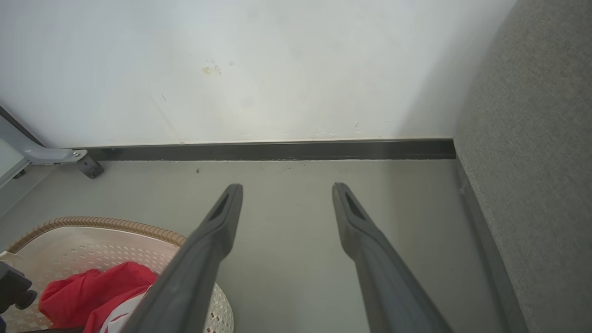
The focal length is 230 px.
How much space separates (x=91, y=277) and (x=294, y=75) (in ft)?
1.352

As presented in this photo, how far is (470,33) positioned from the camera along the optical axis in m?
0.272

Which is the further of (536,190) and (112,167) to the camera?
(112,167)

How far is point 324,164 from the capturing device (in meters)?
0.464

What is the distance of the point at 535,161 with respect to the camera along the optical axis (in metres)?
0.162

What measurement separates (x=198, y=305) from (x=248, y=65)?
375mm

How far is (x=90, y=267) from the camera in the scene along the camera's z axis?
12.83 inches

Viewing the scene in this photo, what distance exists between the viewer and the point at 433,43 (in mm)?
289

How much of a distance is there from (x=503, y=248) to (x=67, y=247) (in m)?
0.516

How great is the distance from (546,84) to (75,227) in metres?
0.502

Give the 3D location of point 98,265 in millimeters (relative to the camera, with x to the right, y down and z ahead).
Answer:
(-304, 125, 328)

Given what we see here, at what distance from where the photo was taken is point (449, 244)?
318 millimetres

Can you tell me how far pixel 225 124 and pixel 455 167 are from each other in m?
0.446

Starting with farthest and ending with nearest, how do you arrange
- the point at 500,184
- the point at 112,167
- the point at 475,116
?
the point at 112,167 → the point at 475,116 → the point at 500,184

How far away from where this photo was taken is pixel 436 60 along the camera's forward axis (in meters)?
0.303

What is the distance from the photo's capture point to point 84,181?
58.4 centimetres

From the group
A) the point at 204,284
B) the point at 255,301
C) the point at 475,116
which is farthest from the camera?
the point at 255,301

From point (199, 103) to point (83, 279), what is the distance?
33.3 centimetres

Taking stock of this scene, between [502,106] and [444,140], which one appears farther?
[444,140]

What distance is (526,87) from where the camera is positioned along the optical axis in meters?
0.173

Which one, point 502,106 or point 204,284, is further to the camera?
point 502,106

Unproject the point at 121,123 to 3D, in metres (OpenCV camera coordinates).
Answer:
(-0.409, -0.141, 0.508)

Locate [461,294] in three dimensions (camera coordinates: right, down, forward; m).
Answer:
(0.207, 0.140, 0.277)
